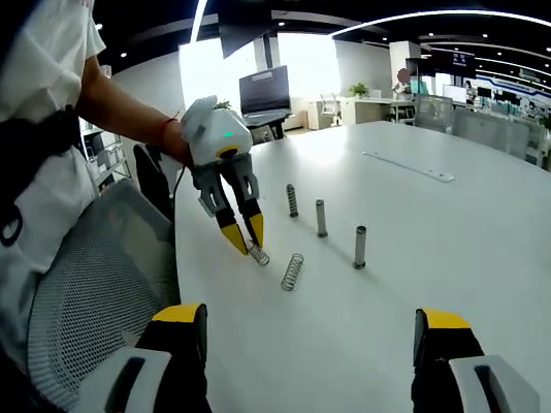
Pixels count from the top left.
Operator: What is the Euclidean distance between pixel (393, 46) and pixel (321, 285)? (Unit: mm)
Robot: 6412 mm or so.
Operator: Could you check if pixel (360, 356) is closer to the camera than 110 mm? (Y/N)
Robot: N
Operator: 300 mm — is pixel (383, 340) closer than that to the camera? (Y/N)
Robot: Y
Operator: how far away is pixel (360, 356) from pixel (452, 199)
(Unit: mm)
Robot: About 365 mm, straight-line.
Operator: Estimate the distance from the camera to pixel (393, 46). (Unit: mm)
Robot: It's roughly 3989 mm from the lens.
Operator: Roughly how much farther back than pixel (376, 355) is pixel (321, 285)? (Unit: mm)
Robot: Roughly 93 mm.
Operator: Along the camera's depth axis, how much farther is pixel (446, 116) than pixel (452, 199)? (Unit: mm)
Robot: Pixel (446, 116) is 1368 mm farther back.
